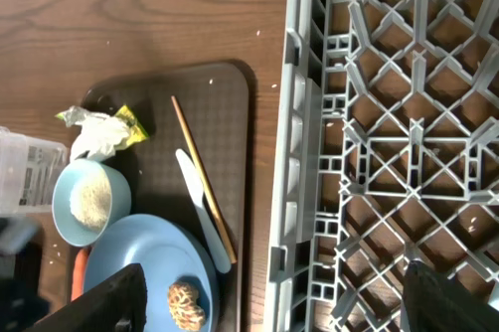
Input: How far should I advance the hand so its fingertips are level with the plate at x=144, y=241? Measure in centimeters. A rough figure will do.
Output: 28 cm along the approach axis.
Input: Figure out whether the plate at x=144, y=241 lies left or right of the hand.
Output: Pretty sure it's left.
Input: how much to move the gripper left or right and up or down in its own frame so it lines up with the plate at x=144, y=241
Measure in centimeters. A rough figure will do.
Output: Move 18 cm to the left and 19 cm down.
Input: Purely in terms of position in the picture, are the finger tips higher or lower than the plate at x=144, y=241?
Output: In the picture, the finger tips appear lower than the plate at x=144, y=241.
